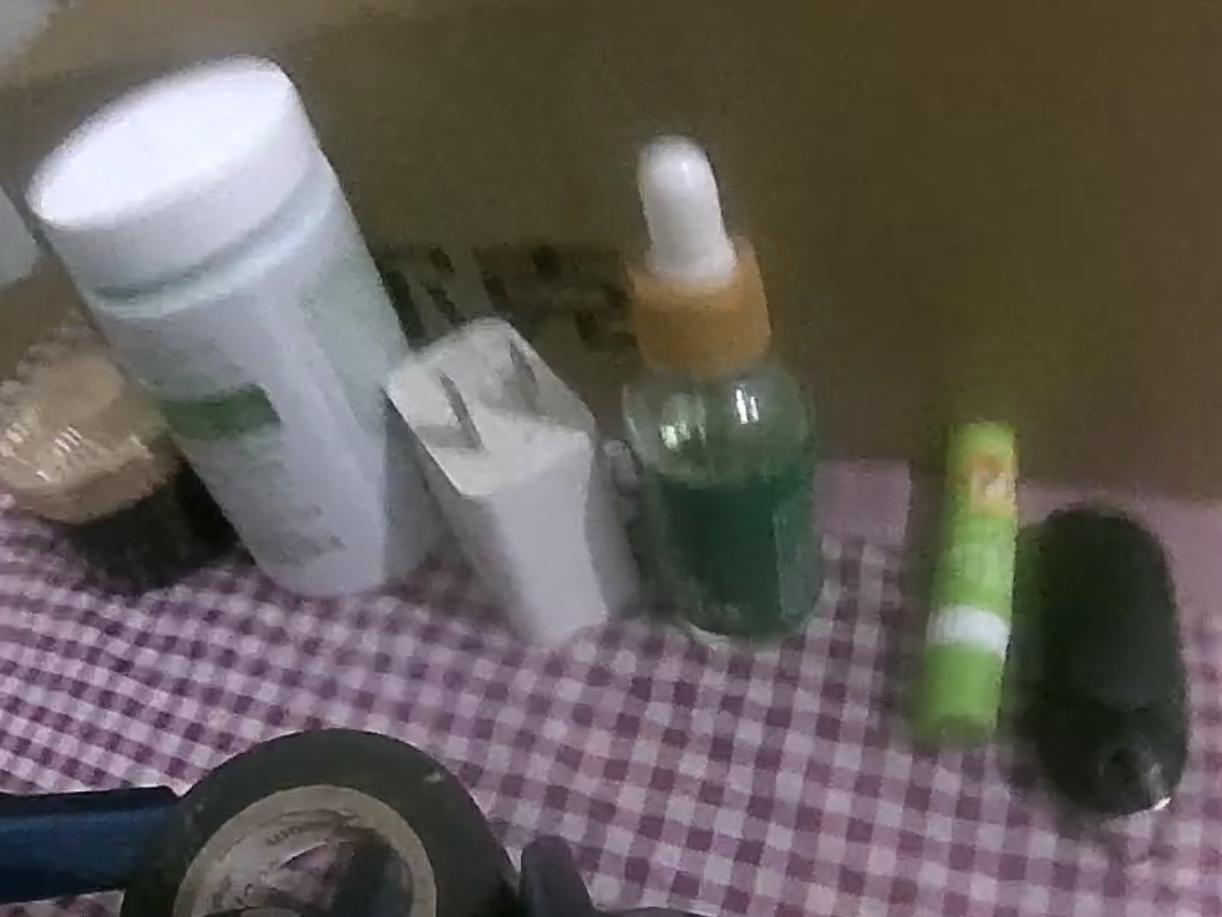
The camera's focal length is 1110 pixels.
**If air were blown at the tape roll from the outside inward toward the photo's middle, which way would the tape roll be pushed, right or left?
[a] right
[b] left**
[a] right

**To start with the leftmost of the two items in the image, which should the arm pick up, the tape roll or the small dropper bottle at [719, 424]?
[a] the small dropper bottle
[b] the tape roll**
[b] the tape roll

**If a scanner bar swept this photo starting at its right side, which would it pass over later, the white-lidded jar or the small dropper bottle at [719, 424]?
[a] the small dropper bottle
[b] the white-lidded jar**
[b] the white-lidded jar

